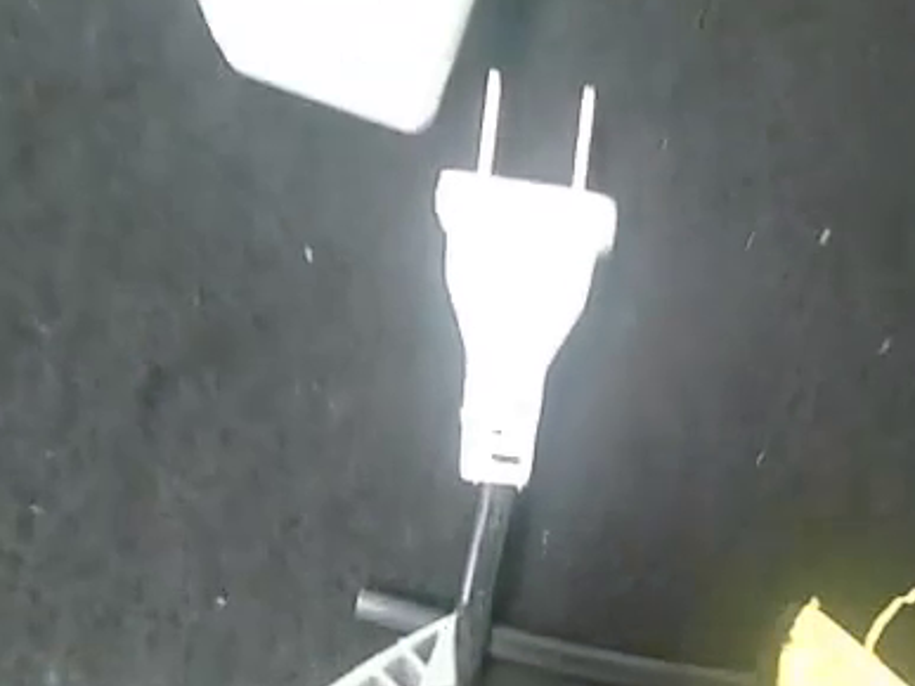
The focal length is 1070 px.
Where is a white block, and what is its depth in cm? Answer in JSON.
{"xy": [348, 20], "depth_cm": 13.6}
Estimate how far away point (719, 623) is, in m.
0.159
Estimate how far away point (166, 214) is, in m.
0.155
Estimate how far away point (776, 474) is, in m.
0.160
